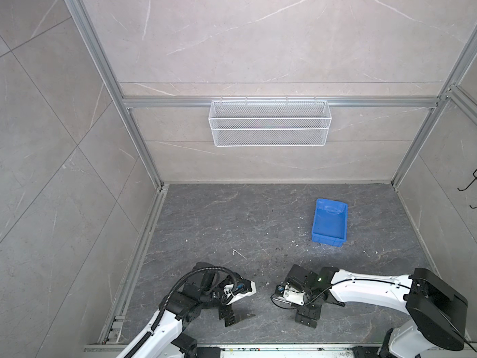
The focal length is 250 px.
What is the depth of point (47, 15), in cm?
63.7
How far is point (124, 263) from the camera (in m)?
1.006
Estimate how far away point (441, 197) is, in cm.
97.1
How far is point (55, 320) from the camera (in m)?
0.667
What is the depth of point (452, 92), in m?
0.883
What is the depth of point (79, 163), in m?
0.748
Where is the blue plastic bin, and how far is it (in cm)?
(330, 217), 109.9 cm
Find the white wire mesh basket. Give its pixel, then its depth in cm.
(230, 128), 95.9 cm
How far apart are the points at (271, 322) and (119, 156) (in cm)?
82.7
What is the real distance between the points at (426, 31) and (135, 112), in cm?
106.2
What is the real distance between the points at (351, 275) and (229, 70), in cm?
76.3
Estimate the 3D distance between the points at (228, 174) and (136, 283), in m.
0.619
